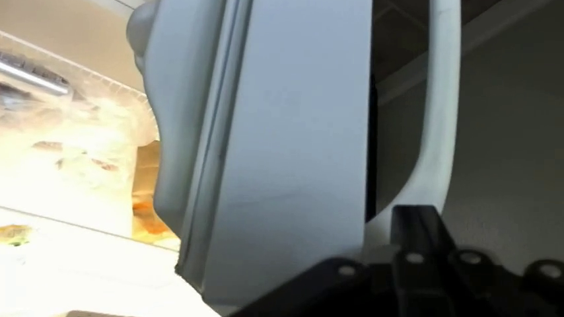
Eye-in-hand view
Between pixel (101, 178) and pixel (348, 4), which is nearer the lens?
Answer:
Pixel (348, 4).
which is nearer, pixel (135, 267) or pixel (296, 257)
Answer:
Pixel (296, 257).
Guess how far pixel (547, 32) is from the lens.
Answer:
122.0 centimetres.
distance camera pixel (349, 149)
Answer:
16.9 centimetres.
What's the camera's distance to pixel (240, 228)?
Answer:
15.8 centimetres.
